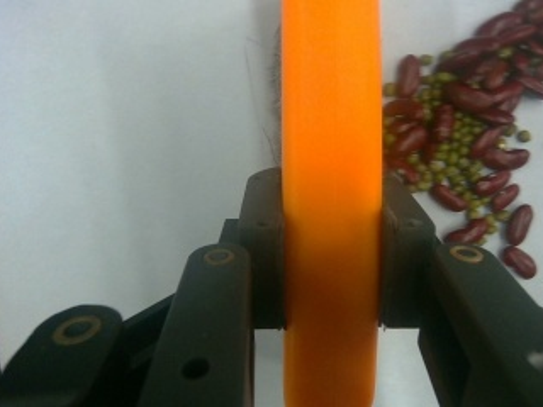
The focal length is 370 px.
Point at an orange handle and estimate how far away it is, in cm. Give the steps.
Pixel: (331, 100)
Edge pixels: (282, 203), (380, 203)
Size in pixels = 380 - 282 = 98 px
Physical size ≈ 2.0 cm
Depth = focal length · physical size / size in pixels = 370 · 2.0 / 98 = 7.6 cm
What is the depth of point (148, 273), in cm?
15.3
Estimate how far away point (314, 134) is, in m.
0.071
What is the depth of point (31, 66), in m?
0.152
